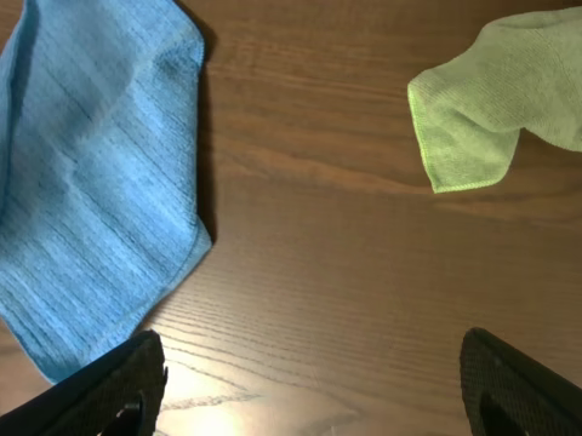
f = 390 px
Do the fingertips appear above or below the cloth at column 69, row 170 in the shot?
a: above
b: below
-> b
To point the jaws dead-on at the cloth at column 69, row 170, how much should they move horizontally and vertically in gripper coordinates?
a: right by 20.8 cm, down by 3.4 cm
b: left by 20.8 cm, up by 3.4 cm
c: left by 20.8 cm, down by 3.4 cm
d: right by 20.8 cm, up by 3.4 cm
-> c
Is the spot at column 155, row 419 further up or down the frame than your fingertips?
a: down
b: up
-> a
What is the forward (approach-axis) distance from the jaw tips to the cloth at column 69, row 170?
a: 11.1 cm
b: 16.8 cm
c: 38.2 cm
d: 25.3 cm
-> d
